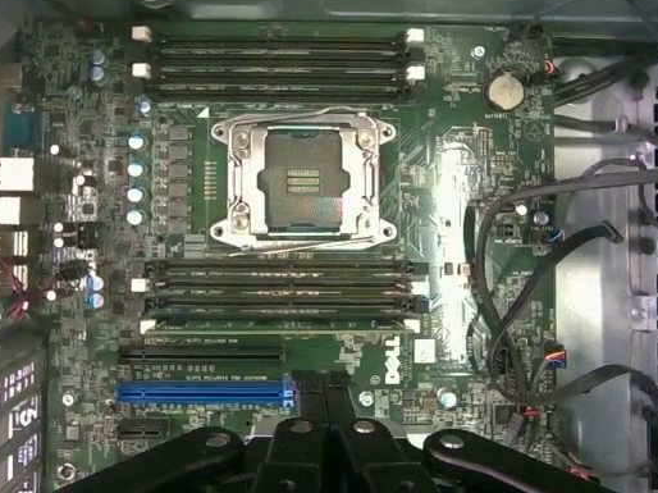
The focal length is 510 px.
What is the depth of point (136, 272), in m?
0.282
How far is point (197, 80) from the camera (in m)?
0.284
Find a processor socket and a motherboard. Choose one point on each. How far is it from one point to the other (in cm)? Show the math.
Processor socket: pixel (302, 169), depth ≈ 28.3 cm
Motherboard: pixel (251, 224), depth ≈ 27.8 cm
Offset in the image plane ≈ 4.2 cm
Depth offset = 28.3 - 27.8 = 0.5 cm
Straight-line distance = √(offset in the image plane² + depth offset²) = √(4.2² + 0.5²) = 4.2 cm
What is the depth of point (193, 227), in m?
0.283
